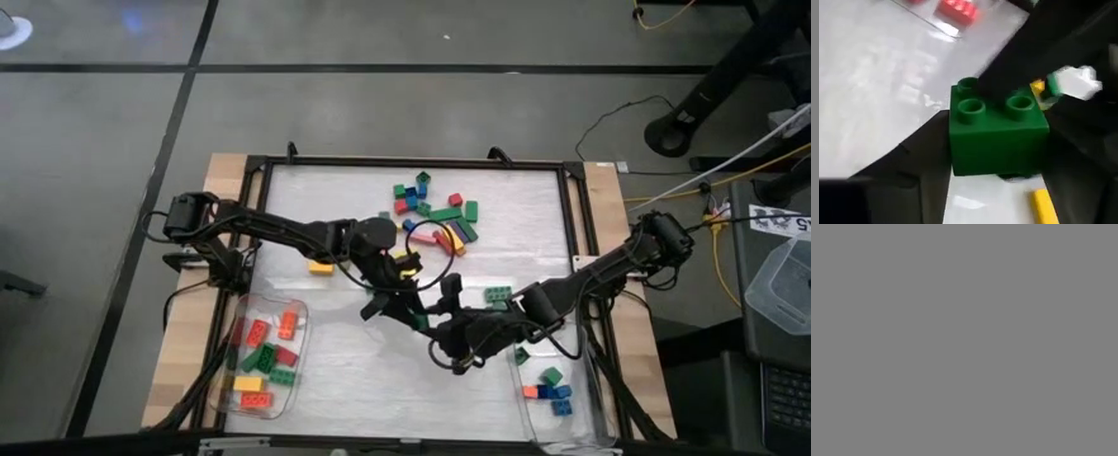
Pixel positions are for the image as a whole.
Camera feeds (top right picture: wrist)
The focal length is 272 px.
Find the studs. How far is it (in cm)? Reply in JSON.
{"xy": [1019, 100], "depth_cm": 9.5}
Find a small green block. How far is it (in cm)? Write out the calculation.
Pixel: (998, 130)
Opposite edges: (949, 126), (1050, 129)
Size in pixels = √((1050 - 949)² + (129 - 126)²) = 101 px
Physical size ≈ 3.3 cm
Depth = focal length · physical size / size in pixels = 272 · 3.3 / 101 = 8.9 cm
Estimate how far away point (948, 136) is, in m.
0.090
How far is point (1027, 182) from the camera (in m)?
0.372
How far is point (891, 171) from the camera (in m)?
0.061
